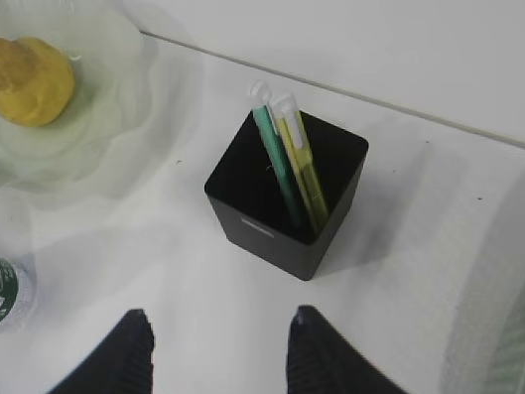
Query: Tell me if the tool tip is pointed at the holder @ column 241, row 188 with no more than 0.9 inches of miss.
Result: no
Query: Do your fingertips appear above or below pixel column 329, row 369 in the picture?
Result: In the picture, the fingertips are above pixel column 329, row 369.
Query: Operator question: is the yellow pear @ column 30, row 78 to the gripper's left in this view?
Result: yes
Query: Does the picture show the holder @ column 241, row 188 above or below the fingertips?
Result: The holder @ column 241, row 188 appears above the fingertips in the picture.
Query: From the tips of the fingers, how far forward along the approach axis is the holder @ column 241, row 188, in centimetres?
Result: Roughly 20.8 centimetres.
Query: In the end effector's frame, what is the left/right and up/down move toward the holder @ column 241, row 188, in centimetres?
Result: Move the gripper 2.1 centimetres right and 4.3 centimetres down.
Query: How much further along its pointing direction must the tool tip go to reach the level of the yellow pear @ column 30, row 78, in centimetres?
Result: 31.1 centimetres or so.
